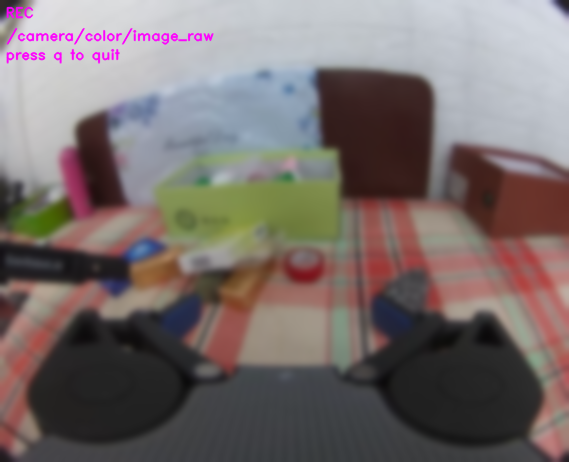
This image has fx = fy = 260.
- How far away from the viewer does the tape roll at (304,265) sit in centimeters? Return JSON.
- {"estimate_cm": 30.5}
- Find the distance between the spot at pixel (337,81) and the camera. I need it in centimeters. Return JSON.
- {"estimate_cm": 40.2}
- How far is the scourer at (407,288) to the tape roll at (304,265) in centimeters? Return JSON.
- {"estimate_cm": 12.3}
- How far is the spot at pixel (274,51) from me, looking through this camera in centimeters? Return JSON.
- {"estimate_cm": 40.9}
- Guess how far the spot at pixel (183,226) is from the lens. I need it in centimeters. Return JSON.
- {"estimate_cm": 40.0}
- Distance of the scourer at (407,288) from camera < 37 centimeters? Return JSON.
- {"estimate": true}
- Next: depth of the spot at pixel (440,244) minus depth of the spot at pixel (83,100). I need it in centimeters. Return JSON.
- {"estimate_cm": -16.4}
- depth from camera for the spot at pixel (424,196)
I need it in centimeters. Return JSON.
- {"estimate_cm": 46.8}
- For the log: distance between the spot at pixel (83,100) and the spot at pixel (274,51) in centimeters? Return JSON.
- {"estimate_cm": 53.0}
